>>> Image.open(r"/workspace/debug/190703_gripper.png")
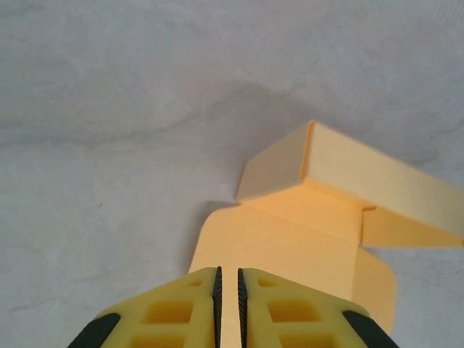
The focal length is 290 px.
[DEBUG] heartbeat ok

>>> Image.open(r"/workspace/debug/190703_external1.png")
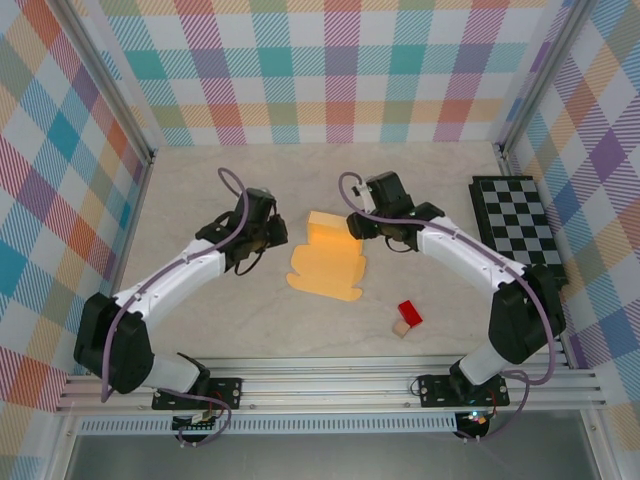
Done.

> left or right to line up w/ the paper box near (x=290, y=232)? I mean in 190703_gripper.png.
Right.
